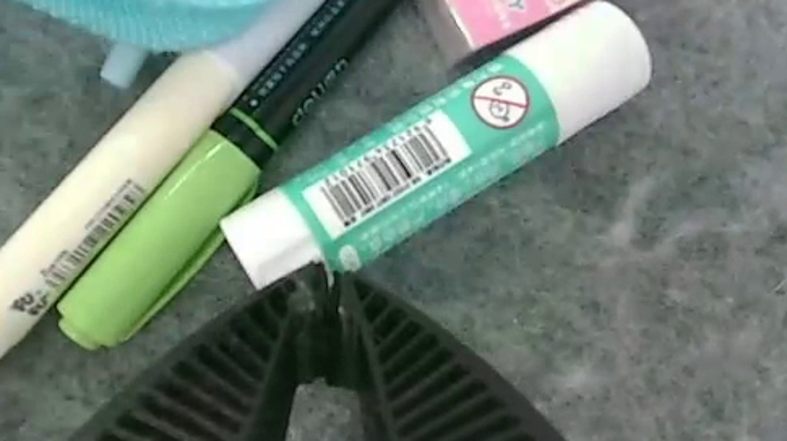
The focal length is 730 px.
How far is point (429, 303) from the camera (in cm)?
13.9
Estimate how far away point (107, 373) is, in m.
0.13
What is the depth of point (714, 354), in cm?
14.9
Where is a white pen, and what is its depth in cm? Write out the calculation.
Pixel: (25, 278)
Edges: (166, 72), (215, 117)
Size in the image = sqrt((215 - 166)^2 + (117 - 72)^2) = 67 px
Physical size ≈ 1.1 cm
Distance = focal length * physical size / size in the image = 730 * 1.1 / 67 = 12.0 cm
